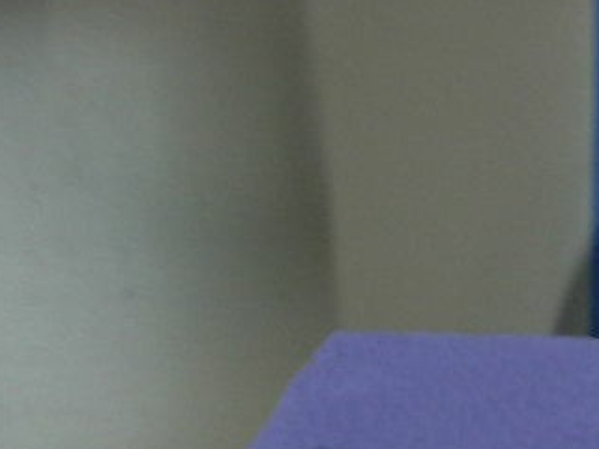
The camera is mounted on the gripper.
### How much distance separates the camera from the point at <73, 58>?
29.7 centimeters

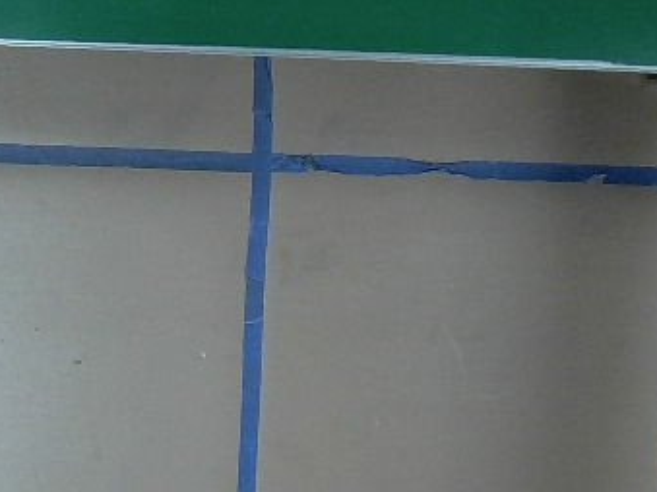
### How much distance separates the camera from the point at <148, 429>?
48.4 centimeters

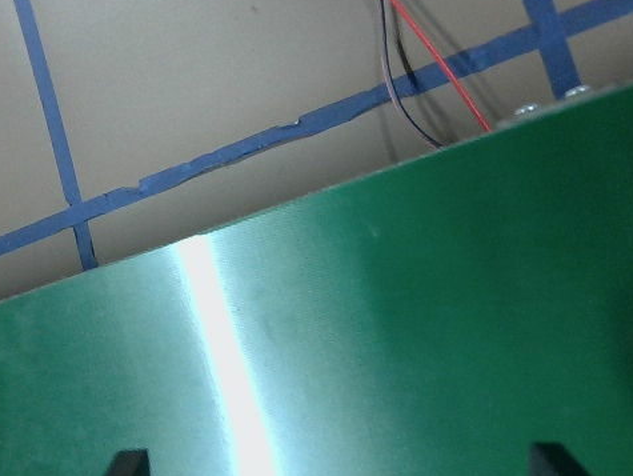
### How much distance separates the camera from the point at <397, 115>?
26.4 centimeters

